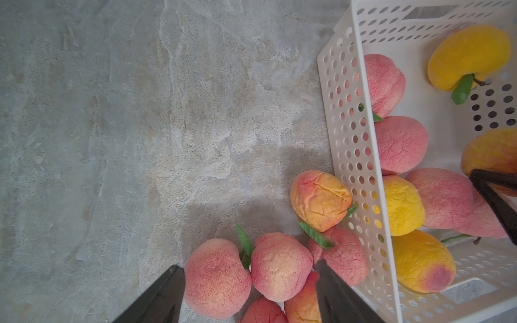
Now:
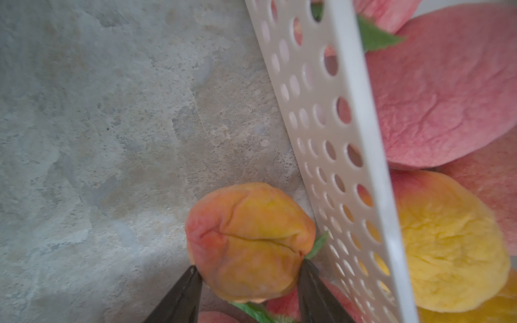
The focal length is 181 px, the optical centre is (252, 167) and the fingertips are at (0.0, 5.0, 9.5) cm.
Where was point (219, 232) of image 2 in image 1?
[314, 183]
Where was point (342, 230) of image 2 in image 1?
[357, 189]
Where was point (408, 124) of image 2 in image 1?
[384, 150]
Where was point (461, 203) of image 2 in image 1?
[405, 182]
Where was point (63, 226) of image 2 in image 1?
[217, 168]
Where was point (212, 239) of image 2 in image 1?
[311, 185]
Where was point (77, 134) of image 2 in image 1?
[240, 128]
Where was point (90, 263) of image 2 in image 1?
[222, 192]
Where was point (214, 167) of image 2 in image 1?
[293, 159]
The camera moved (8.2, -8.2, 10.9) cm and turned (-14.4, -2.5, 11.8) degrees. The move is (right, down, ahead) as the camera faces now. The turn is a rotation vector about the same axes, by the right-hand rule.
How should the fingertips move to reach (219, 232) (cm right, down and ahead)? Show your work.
Match in image 1: (314, 183)
Lens distortion: small
Without the rotation = (314, 183) rotated by (14.4, 2.5, -11.8) degrees = (321, 123)
Parallax in y = 123 - 232 = -109 px
Pixels from centre = 123 - 167 = -44 px
Depth = (focal length · move down - pixels from centre · move ahead) / parallax = (181 · (-8.2) - (-44) · 10.9) / (-109) = (-1484.2 - (-479.6)) / (-109) = -1004.6 / (-109) = 9.2 cm
Right of the camera ≈ -1.7 cm
Down from the camera ≈ 3.1 cm
From the fingertips = (right, down, depth) - fingertips = (-1.7, 3.1, 9.2) - (0.0, 5.0, 9.5) = (-1.7, -1.9, -0.3) cm
Between the fingers? no
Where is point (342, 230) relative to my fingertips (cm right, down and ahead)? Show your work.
Match in image 1: (357, 189)
Lens distortion: small
Without the rotation = (357, 189) rotated by (14.4, 2.5, -11.8) degrees = (367, 120)
Parallax in y = 120 - 230 = -110 px
Pixels from centre = 120 - 167 = -47 px
Depth = (focal length · move down - pixels from centre · move ahead) / parallax = (181 · (-8.2) - (-47) · 10.9) / (-110) = (-1484.2 - (-512.3)) / (-110) = -971.9 / (-110) = 8.8 cm
Right of the camera ≈ 4.4 cm
Down from the camera ≈ 2.9 cm
From the fingertips = (right, down, depth) - fingertips = (4.4, 2.9, 8.8) - (0.0, 5.0, 9.5) = (4.4, -2.1, -0.7) cm
Between the fingers? no
